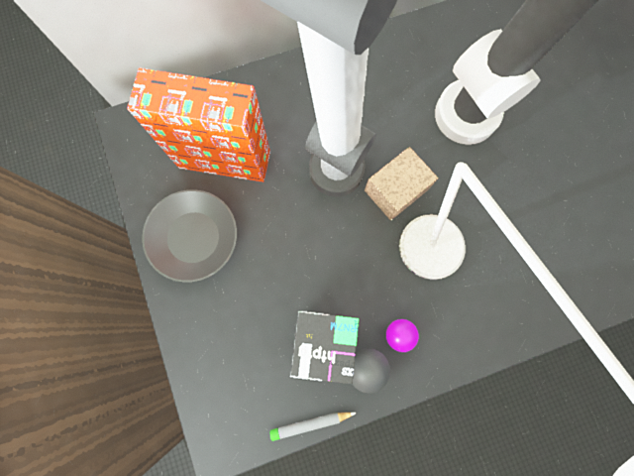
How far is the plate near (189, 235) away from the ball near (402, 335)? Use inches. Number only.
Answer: 15
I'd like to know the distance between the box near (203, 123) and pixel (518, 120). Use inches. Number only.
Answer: 23
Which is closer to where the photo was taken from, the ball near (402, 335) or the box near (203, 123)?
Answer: box
